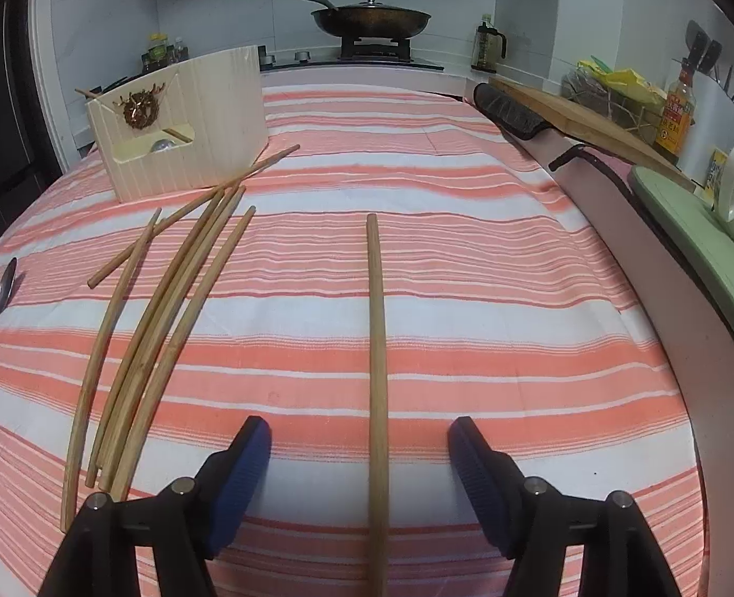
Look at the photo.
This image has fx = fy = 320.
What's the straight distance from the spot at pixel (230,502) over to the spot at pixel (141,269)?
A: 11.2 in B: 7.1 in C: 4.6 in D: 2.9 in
B

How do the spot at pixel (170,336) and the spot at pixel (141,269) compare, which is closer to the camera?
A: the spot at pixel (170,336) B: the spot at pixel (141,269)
A

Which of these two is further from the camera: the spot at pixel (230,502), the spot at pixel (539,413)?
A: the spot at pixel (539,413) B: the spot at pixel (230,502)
A

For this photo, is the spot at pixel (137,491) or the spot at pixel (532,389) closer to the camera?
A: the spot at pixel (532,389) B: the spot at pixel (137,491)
B

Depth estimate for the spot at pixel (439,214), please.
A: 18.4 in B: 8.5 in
B

